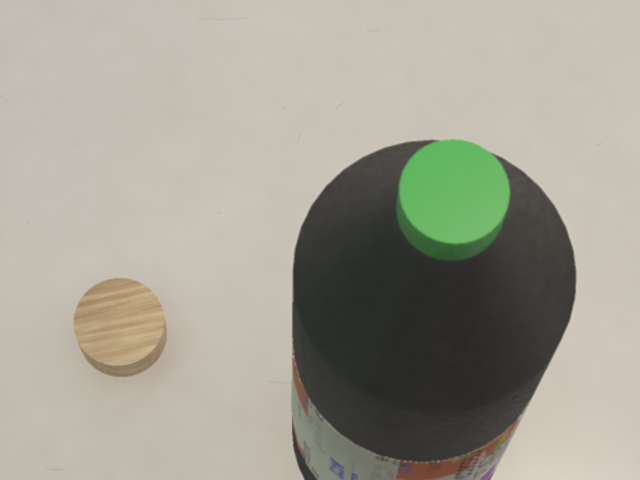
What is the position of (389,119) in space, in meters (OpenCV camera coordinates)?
(0.031, -0.053, 0.883)

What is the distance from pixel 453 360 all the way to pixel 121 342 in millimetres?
269

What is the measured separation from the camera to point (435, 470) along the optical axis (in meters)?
0.696

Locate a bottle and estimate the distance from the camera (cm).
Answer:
(423, 313), 57.7 cm

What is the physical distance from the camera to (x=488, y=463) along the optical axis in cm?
73.3

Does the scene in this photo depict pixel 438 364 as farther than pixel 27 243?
No

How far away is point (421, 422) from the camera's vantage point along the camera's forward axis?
0.621 meters

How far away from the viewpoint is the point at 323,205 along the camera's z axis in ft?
2.023

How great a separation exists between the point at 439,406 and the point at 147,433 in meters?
0.261

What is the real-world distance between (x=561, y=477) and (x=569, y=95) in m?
0.171

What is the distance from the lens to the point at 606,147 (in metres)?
0.881

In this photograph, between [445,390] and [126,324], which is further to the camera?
[126,324]

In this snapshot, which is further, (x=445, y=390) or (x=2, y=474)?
(x=2, y=474)

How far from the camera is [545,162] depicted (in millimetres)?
878

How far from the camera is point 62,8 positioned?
2.943 feet

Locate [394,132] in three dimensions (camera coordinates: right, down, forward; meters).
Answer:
(0.033, -0.047, 0.882)

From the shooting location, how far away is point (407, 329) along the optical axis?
1.913ft
